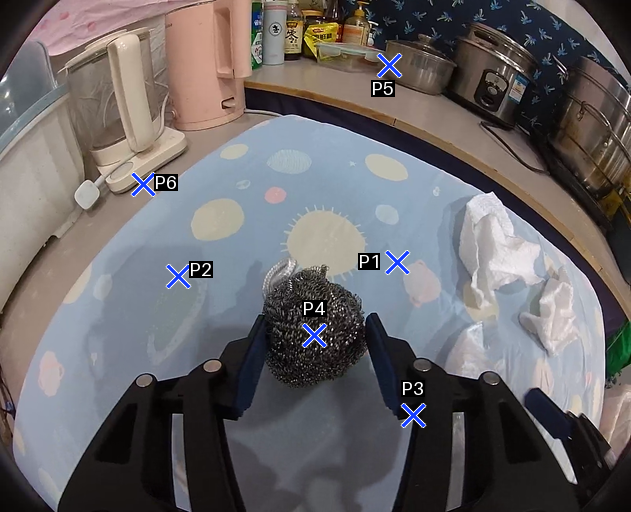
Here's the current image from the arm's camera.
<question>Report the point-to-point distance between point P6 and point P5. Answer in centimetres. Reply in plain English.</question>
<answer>Just about 57.6 centimeters.</answer>
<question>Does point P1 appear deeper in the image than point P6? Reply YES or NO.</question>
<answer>NO</answer>
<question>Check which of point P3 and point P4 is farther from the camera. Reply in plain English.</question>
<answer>Farther: point P4</answer>
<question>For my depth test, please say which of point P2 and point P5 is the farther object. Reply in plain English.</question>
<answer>Point P5 is deeper.</answer>
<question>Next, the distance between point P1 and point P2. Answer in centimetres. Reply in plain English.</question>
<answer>About 17.0 centimeters apart.</answer>
